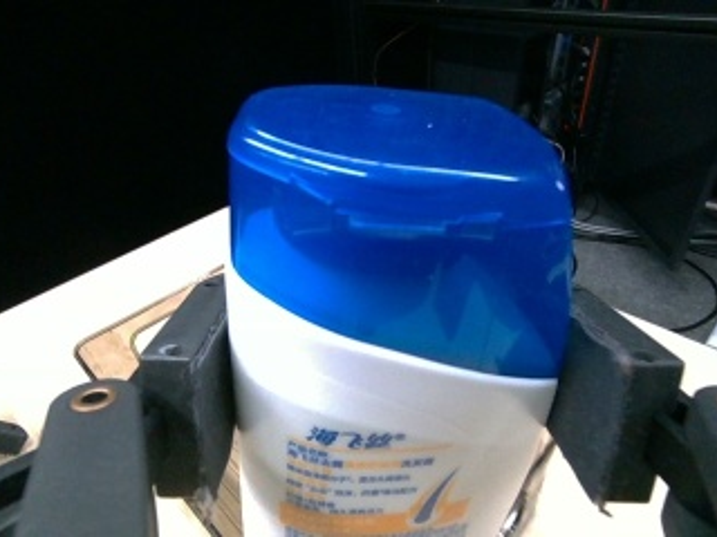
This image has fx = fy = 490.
**Question:** Locate the blue cap with one point. If something is missing from the image, reply "can't see it".
**Answer:** (390, 336)

**Question:** Tell me how far into the scene the point at (189, 479) sits, measured from the camera.
**Answer:** 7.2 cm

